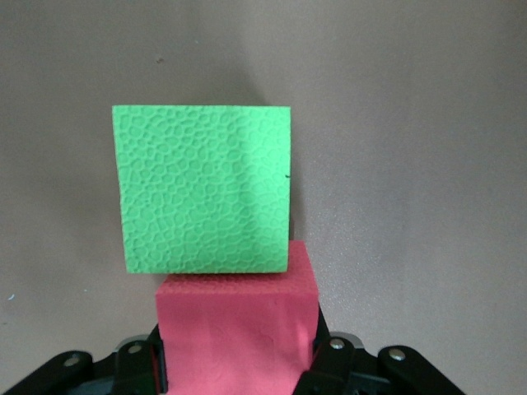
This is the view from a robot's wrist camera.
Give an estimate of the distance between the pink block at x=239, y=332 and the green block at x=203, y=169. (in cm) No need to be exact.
6
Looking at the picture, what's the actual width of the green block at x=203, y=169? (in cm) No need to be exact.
6
